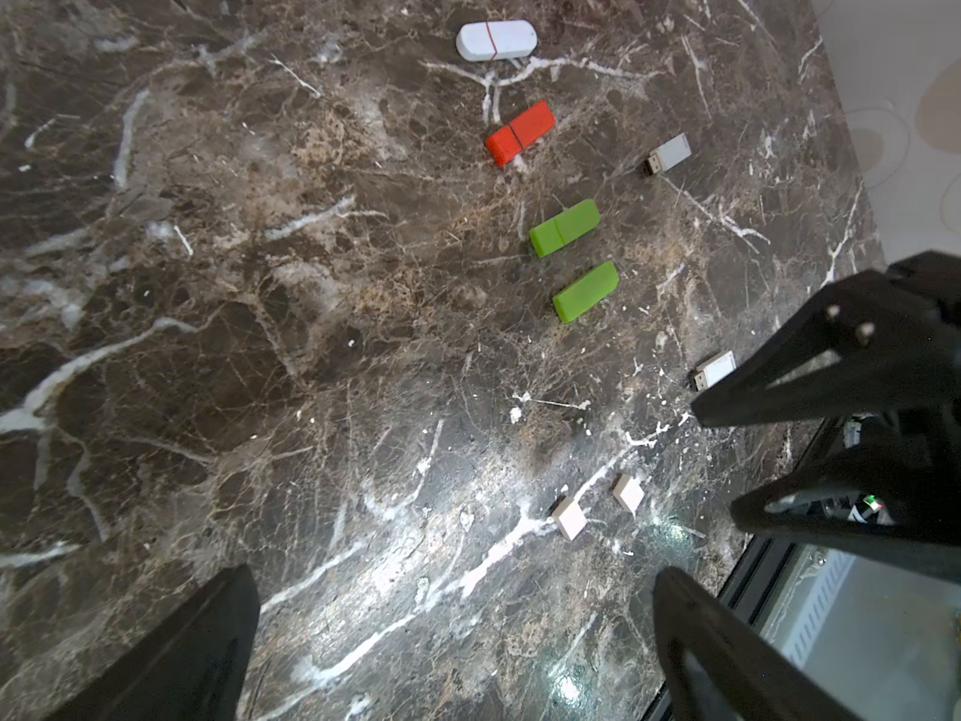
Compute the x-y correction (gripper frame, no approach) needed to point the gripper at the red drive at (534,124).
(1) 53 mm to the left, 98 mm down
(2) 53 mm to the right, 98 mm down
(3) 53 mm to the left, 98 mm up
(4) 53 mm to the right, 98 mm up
4
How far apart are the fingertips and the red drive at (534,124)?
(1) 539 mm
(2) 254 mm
2
